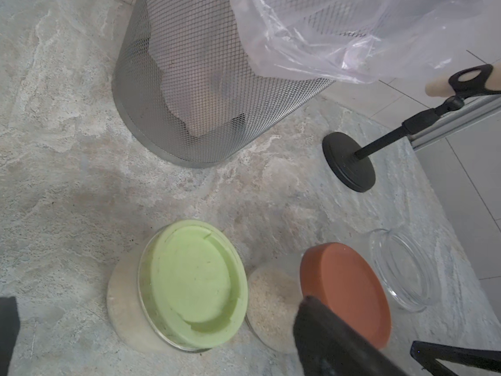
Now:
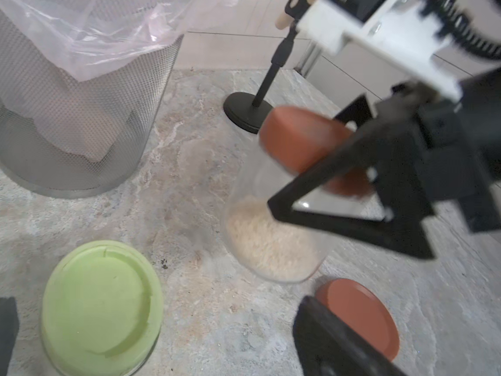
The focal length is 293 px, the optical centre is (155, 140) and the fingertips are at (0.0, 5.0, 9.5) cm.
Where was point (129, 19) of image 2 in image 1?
[335, 38]
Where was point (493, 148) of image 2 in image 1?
out of view
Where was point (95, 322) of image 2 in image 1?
[184, 289]
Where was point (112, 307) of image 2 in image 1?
[201, 286]
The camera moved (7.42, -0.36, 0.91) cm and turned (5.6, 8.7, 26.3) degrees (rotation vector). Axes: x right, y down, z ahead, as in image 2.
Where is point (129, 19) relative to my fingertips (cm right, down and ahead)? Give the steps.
Same point in image 1: (335, 38)
Lens distortion: small
Corrected for the turn = (335, 38) rotated by (-5.6, -8.7, -26.3) degrees = (225, 21)
Parallax in x = 225 - 129 = 96 px
Pixels from centre = 225 - 155 = 70 px
Depth = (focal length · move right - pixels from centre · move ahead) / parallax = (293 · 7.42 - 70 · 0.91) / 96 = (2174.06 - 63.7) / 96 = 2110.36 / 96 = 22.0 cm
Right of the camera ≈ -2.0 cm
Down from the camera ≈ -8.5 cm
From the fingertips = (right, down, depth) - fingertips = (-2.0, -8.5, 22.0) - (0.0, 5.0, 9.5) = (-2.0, -13.5, 12.5) cm
Is that point where the fingertips would close? no
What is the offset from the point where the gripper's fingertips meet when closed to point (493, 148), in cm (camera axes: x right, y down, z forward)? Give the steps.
Same point in image 1: out of view, so can't triangulate
Estimated depth ≈ 14.6 cm
Right of the camera = (x - centre x) · depth / focal length = (493 - 155) · 14.6 / 293 = 16.8 cm
Down from the camera = (y - centre y) · depth / focal length = (148 - 140) · 14.6 / 293 = 0.4 cm
From the fingertips = (right, down, depth) - fingertips = (16.8, 0.4, 14.6) - (0.0, 5.0, 9.5) = (16.8, -4.6, 5.1) cm
Is that point where the fingertips would close? no
